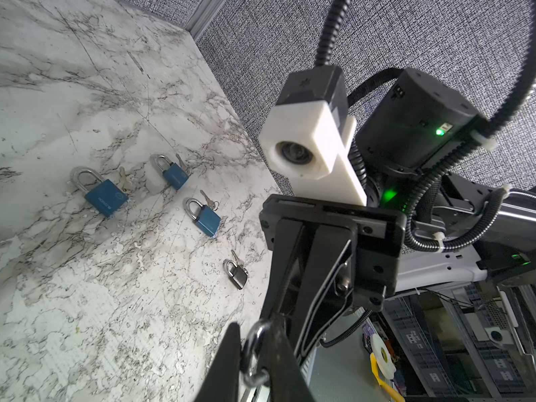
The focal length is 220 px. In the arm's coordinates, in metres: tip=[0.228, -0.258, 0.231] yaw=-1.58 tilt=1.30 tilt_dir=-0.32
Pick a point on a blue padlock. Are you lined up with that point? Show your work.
Blue padlock: pixel (207, 219)
Going straight down, the gripper lands at: (74, 378)
Offset right in the picture: about 0.109 m
Offset up in the picture: about 0.219 m
Picture right, in the arm's axes = (cos(yaw), sin(yaw)) = (cos(-1.58), sin(-1.58)) = (-0.009, -1.000)
Picture up, in the arm's axes = (-sin(yaw), cos(yaw)) = (1.000, -0.009)
Move = offset right * picture right + offset up * picture up = 0.109 * (-0.009, -1.000) + 0.219 * (1.000, -0.009) = (0.218, -0.111) m
New position = tip + move = (0.228, -0.258) + (0.218, -0.111) = (0.446, -0.369) m
Distance to move = sqrt(0.218^2 + (-0.111)^2) = 0.245 m
Lined up (within 0.02 m)? 0.245 >= 0.02, so no
